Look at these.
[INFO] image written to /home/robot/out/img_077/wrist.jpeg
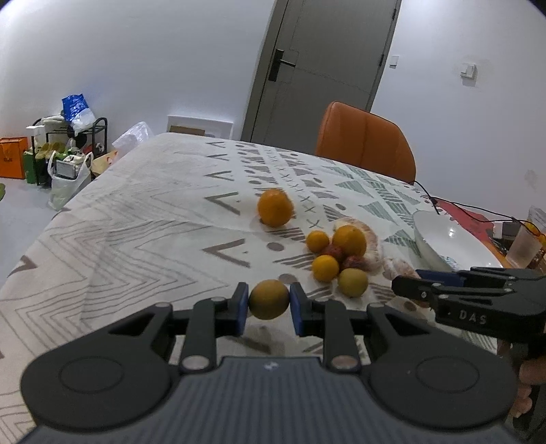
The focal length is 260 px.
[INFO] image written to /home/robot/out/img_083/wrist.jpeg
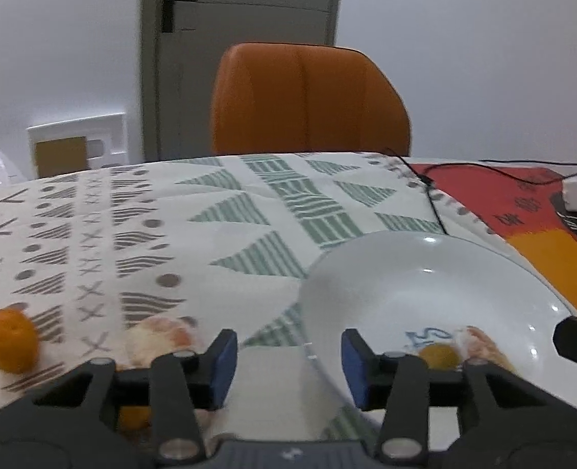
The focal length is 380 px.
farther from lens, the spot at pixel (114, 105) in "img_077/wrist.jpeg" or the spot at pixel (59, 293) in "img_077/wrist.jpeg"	spot at pixel (114, 105) in "img_077/wrist.jpeg"
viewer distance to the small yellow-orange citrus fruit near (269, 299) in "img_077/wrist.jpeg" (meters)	0.130
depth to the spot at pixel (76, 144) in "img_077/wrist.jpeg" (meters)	1.314
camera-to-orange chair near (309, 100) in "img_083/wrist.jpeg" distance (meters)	0.810
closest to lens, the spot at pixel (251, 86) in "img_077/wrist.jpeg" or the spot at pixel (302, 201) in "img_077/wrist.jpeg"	spot at pixel (302, 201) in "img_077/wrist.jpeg"
